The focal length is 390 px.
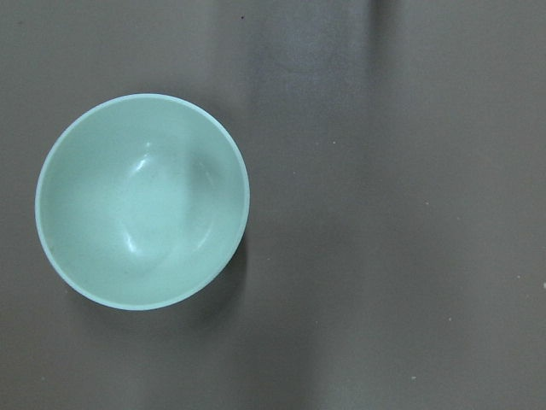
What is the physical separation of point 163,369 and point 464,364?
213 mm

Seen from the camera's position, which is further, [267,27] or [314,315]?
[267,27]

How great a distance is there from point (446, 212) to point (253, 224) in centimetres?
14.1

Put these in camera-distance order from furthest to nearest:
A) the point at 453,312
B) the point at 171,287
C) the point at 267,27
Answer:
the point at 267,27
the point at 453,312
the point at 171,287

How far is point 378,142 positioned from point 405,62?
0.066 metres

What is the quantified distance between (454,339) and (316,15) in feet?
0.862

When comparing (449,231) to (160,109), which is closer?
(160,109)

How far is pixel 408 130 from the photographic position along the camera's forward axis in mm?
296

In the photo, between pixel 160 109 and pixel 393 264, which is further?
pixel 393 264

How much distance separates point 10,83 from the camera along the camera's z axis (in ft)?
1.033

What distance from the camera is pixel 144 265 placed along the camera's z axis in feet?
0.932

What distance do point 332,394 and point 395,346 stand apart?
56 millimetres

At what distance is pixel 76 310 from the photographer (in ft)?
0.958

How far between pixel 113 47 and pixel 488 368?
369mm

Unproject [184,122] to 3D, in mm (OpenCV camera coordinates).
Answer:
(-60, -54, 264)

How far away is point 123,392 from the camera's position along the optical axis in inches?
11.16

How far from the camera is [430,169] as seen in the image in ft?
0.958

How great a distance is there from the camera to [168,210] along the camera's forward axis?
294 millimetres

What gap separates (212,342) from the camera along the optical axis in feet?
0.935

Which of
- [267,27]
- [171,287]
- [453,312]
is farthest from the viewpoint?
[267,27]

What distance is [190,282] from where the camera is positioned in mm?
247

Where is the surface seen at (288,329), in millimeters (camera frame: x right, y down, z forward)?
(11, 90, 284)

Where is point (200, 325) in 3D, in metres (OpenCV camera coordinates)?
(-0.054, 0.089, 0.287)
